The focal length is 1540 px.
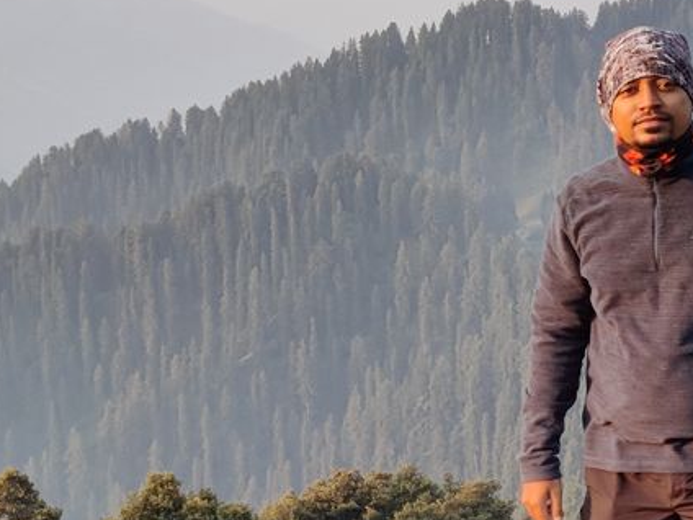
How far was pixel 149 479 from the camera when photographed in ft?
122

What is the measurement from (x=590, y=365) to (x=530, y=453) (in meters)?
0.44

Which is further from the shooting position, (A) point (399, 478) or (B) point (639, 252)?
(A) point (399, 478)

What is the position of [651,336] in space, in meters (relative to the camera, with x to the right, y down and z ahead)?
(1.12, 0.27, 5.59)

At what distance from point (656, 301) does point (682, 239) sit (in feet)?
0.82

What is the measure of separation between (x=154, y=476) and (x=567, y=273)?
3050cm

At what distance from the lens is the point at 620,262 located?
5.64 meters

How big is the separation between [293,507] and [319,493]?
840 millimetres

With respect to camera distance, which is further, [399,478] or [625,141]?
[399,478]

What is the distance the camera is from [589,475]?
5.89m

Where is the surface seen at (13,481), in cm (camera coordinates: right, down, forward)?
(-791, 533, 3783)

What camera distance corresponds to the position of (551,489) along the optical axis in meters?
6.07

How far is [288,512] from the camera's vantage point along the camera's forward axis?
4343 cm

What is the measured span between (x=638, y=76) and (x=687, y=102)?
22cm

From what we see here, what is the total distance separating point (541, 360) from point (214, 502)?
32245mm

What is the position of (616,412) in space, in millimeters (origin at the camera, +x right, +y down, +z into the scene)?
(1004, 566, 5665)

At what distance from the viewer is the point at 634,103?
5.53 metres

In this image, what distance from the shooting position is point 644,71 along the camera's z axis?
5.55 m

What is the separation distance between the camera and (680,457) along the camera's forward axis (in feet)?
18.1

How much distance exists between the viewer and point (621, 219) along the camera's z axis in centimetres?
566
